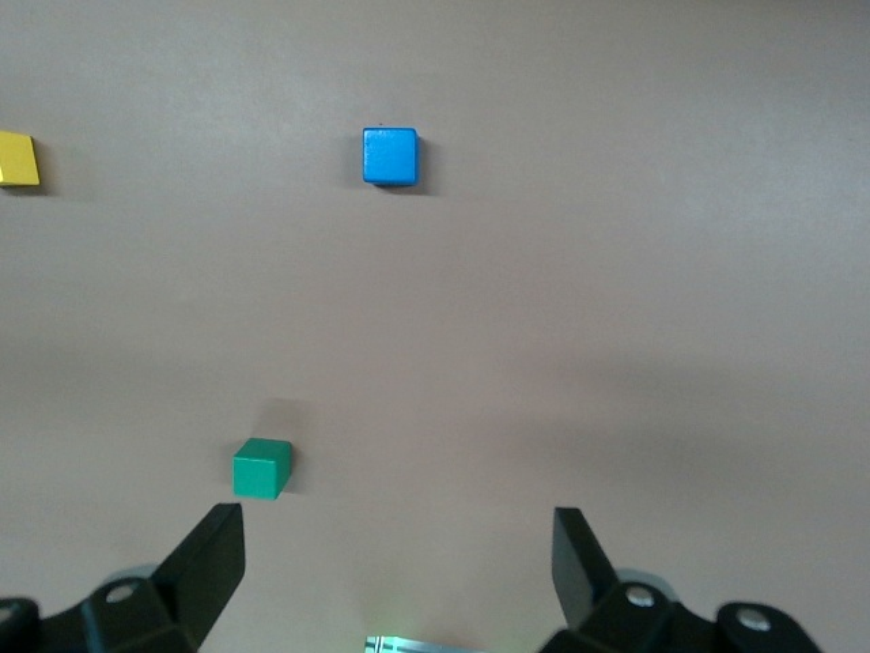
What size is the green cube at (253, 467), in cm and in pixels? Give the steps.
Real size ~ 6.5 cm
Endpoints: (232, 465), (290, 472)
Size in pixels = sqrt((290 - 232)**2 + (472 - 465)**2) = 58 px
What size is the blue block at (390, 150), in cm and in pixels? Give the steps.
Real size ~ 5.3 cm
Endpoints: (390, 127), (390, 185)
Size in pixels = 185 - 127 = 58 px
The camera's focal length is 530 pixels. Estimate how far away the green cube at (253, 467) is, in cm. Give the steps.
Depth = focal length * real size / size in pixels = 530 * 6.5 / 58 = 59.4 cm
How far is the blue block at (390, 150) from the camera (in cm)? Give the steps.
Depth = focal length * real size / size in pixels = 530 * 5.3 / 58 = 48.4 cm
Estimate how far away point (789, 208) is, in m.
0.540
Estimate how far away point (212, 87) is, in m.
0.533
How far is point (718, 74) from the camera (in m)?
0.514
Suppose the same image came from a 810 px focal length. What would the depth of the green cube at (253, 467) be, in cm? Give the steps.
Depth = focal length * real size / size in pixels = 810 * 6.5 / 58 = 90.8 cm
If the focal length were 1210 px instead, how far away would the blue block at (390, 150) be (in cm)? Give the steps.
Depth = focal length * real size / size in pixels = 1210 * 5.3 / 58 = 110.6 cm
